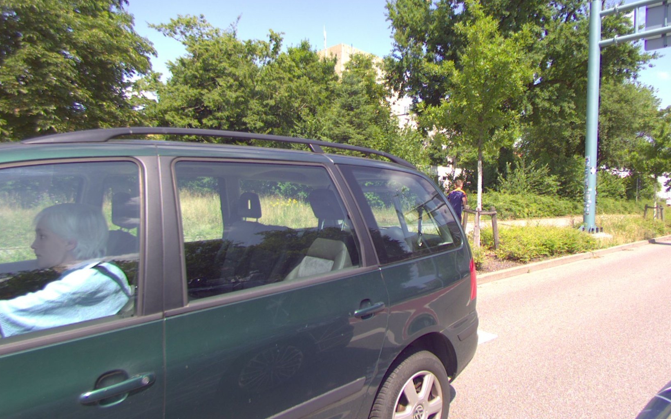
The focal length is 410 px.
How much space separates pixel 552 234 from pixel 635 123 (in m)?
30.8

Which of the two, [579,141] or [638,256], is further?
[579,141]

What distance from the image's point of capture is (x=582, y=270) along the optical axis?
27.5ft

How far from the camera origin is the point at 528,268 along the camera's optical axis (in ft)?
26.9

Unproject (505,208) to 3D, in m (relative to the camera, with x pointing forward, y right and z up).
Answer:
(20.31, 8.57, 0.03)

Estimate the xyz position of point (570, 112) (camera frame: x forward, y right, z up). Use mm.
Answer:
(23367, 13734, 5450)

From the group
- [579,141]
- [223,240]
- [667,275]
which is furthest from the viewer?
[579,141]

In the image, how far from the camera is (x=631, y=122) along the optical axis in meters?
35.9

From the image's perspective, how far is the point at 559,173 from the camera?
24.9 m

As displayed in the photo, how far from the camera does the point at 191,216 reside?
5.99 ft

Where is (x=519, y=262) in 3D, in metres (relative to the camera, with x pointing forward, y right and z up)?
(8.54, 3.87, -1.07)

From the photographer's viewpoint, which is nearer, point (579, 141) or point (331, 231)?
point (331, 231)

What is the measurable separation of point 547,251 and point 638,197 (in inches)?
1363

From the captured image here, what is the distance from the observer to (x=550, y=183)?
24027mm

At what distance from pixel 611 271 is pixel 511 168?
1868cm

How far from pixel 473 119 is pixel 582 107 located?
68.1 feet

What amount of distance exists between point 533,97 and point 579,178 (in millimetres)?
5992

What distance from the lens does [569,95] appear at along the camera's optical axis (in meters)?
23.6

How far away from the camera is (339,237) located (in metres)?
3.80

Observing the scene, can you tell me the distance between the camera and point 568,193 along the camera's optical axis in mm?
25278

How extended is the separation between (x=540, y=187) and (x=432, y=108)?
18346mm

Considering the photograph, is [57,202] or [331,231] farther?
[331,231]

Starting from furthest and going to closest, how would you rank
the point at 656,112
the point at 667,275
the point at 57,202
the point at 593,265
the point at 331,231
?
the point at 656,112, the point at 593,265, the point at 667,275, the point at 331,231, the point at 57,202
